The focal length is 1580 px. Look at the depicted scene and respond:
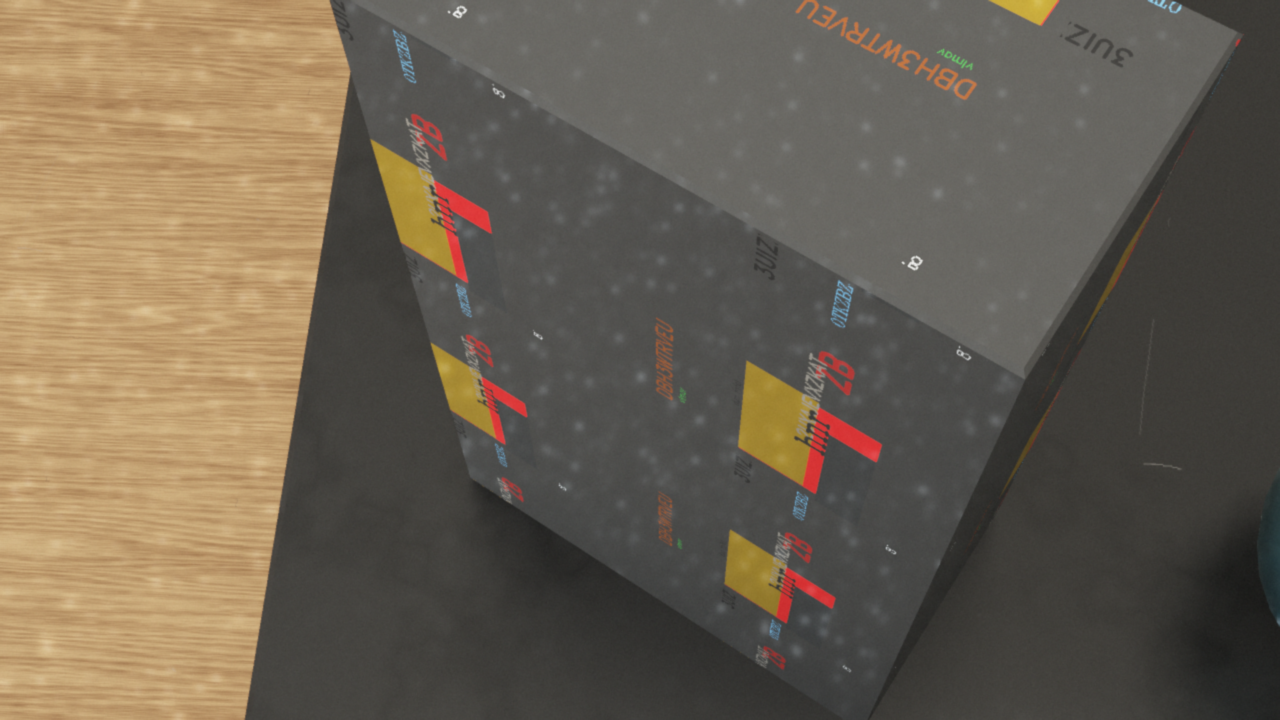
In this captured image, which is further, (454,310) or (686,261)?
(454,310)

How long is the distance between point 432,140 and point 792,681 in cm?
16.1

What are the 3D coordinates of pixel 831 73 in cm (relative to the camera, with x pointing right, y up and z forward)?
(2.4, 3.6, 20.1)

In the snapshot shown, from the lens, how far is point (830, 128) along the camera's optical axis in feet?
0.647

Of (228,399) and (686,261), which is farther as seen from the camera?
(228,399)

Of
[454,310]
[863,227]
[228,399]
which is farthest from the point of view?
[228,399]

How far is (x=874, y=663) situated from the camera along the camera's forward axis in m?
0.296

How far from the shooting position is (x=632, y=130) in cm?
19.8

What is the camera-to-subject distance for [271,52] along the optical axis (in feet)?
4.729

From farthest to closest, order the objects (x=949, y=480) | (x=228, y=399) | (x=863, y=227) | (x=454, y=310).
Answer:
(x=228, y=399)
(x=454, y=310)
(x=949, y=480)
(x=863, y=227)

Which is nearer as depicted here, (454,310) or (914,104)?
(914,104)

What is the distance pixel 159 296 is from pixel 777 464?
1.165 metres

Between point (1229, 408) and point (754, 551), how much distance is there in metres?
0.145

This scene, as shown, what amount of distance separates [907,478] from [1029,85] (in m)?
0.057

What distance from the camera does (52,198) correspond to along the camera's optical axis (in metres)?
1.375

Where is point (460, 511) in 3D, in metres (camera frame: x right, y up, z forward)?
(-0.041, -0.035, 0.361)

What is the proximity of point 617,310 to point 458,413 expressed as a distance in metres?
0.100

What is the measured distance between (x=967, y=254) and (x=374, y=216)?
9.21 inches

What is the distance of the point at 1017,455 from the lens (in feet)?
0.931

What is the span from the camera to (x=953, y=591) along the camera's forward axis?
1.149ft

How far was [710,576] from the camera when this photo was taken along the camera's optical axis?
314 millimetres

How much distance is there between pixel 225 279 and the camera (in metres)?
1.336

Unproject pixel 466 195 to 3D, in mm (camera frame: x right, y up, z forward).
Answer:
(-26, 25, 236)
